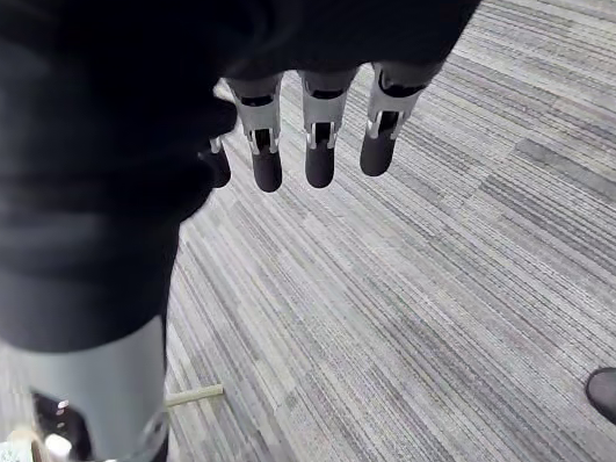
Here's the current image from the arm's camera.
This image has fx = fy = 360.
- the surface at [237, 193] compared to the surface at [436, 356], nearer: the surface at [436, 356]
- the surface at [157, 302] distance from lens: 0.064 meters
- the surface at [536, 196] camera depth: 0.620 meters
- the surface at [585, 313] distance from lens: 0.543 meters
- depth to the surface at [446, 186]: 0.689 meters
